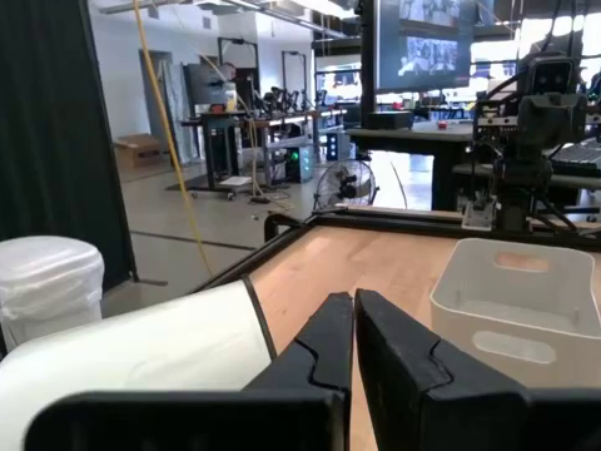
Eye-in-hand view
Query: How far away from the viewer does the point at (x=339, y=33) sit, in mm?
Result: 4684 mm
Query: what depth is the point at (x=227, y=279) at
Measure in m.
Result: 0.572 m
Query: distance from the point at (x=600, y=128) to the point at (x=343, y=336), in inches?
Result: 22.6 in
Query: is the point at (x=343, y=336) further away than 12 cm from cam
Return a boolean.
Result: false
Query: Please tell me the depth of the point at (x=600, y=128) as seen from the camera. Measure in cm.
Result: 49.3 cm
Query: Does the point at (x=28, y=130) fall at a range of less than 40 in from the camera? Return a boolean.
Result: false
